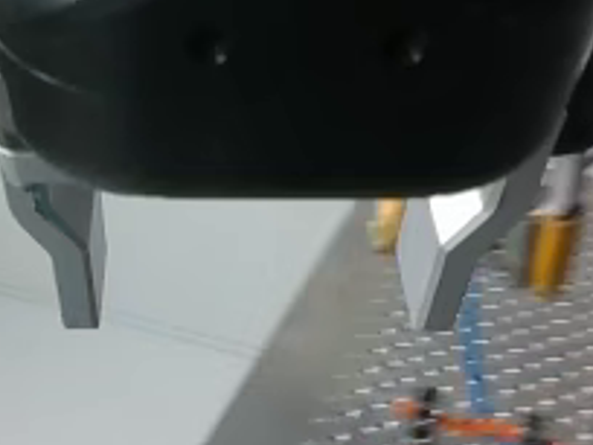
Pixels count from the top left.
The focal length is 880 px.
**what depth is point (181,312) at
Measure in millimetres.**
1620 millimetres.

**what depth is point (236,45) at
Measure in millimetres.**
80 millimetres.

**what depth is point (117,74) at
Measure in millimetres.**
82 millimetres.

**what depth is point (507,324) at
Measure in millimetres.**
556 millimetres.

